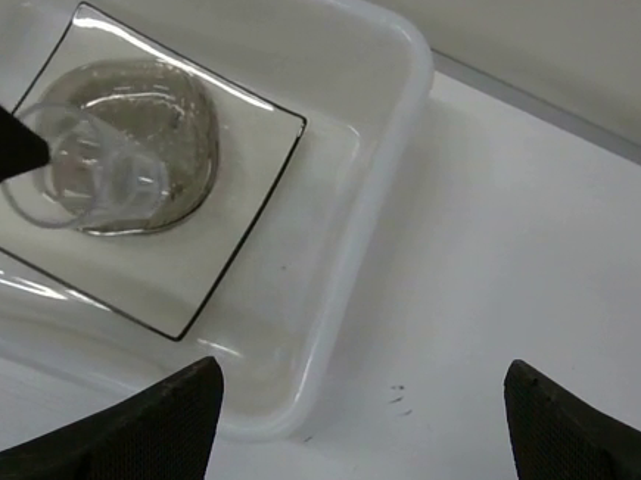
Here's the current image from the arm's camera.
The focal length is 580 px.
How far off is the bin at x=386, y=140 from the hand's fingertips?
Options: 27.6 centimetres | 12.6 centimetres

27.6 centimetres

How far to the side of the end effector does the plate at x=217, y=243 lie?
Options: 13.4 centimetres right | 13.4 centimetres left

13.4 centimetres left

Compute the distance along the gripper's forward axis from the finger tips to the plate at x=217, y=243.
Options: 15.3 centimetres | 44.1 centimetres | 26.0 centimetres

26.0 centimetres

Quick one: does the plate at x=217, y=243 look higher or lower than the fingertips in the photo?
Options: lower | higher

higher

